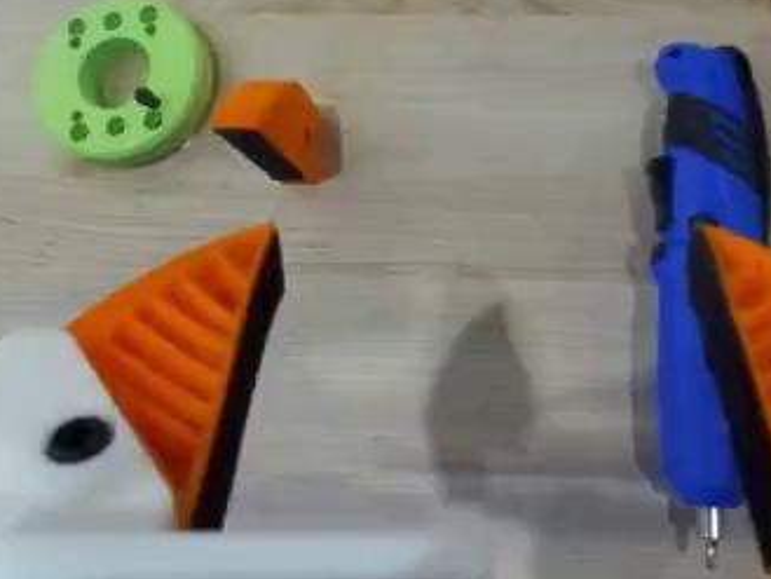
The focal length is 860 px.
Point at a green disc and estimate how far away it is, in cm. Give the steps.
Location: (125, 132)
Opposite edges: (36, 79), (214, 79)
Apparent span = 214 - 36 = 178 px
True span ≈ 9.0 cm
Depth = focal length · true span / apparent span = 860 · 9.0 / 178 = 43.5 cm
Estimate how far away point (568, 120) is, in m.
0.427
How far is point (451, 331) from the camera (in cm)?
40.8
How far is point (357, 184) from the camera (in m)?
0.428
